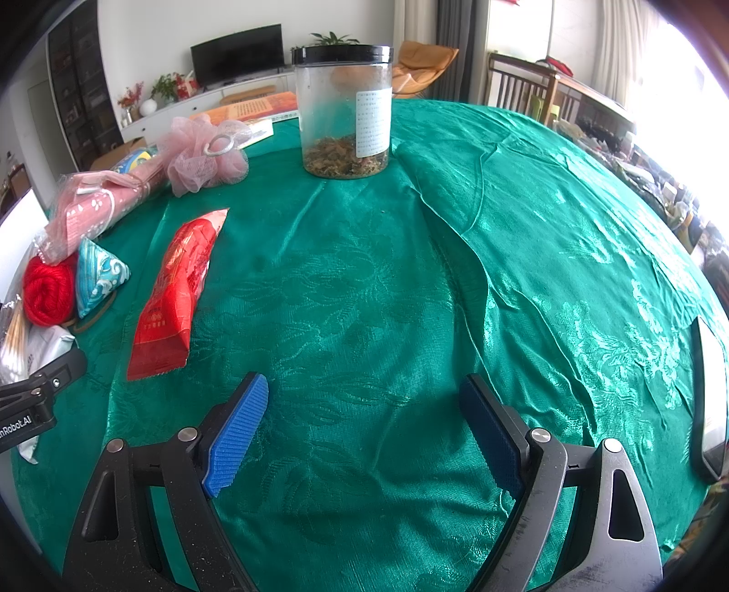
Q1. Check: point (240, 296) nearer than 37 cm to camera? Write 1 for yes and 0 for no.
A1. 1

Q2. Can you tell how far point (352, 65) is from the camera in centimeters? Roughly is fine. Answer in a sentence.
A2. From the viewpoint of this photo, point (352, 65) is 15 cm away.

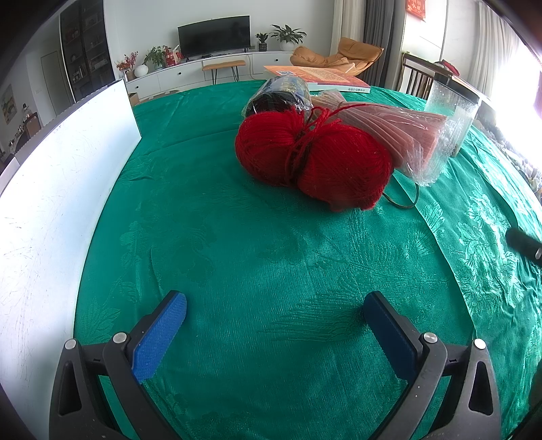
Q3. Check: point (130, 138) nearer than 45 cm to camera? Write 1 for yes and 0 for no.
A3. 1

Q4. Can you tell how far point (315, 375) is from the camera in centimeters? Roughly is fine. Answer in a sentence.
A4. From the viewpoint of this photo, point (315, 375) is 9 cm away.

